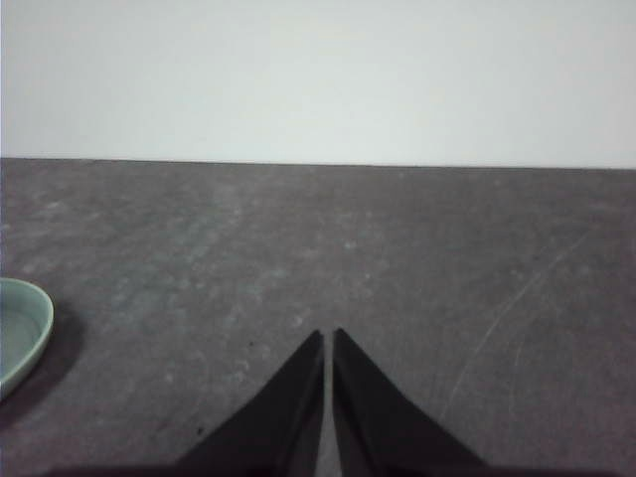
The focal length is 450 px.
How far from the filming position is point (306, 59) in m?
0.674

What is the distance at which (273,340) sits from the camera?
1.148ft

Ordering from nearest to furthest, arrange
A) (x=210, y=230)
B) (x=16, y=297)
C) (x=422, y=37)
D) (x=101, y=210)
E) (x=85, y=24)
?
(x=16, y=297), (x=210, y=230), (x=101, y=210), (x=422, y=37), (x=85, y=24)

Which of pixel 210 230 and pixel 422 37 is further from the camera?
pixel 422 37

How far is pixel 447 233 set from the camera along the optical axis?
0.512m

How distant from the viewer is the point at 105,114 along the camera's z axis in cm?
75.1

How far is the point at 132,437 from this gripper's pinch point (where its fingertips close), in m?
0.211

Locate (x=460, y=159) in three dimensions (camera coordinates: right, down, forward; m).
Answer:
(0.214, -0.124, 0.714)

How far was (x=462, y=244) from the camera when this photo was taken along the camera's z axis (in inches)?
19.13

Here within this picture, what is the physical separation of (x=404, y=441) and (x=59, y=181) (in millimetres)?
765

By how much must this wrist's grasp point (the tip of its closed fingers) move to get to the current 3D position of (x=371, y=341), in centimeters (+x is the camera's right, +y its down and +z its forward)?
(3.4, 5.1, 22.4)

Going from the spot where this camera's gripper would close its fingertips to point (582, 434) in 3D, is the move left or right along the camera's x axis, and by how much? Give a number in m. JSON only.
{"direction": "right", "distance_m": 0.152}

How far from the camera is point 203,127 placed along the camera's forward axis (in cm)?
74.1

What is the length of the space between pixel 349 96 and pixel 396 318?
427 millimetres

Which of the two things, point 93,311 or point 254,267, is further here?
point 254,267

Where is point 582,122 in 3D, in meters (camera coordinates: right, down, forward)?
(0.381, -0.170, 0.668)

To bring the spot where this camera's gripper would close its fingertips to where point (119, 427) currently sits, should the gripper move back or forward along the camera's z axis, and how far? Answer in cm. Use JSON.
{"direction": "forward", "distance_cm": 15.6}

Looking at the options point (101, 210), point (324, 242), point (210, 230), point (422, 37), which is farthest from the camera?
point (422, 37)

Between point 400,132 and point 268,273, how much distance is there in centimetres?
37.5

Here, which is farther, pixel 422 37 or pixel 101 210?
pixel 422 37

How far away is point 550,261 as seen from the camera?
450 mm

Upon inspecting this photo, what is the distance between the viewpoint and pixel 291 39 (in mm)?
664

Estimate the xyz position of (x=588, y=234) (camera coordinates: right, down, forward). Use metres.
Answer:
(0.293, -0.003, 0.502)

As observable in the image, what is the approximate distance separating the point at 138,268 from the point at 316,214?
219mm

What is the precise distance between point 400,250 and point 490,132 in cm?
32.5

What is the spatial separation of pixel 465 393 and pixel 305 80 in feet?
1.751

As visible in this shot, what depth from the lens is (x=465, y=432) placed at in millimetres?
271
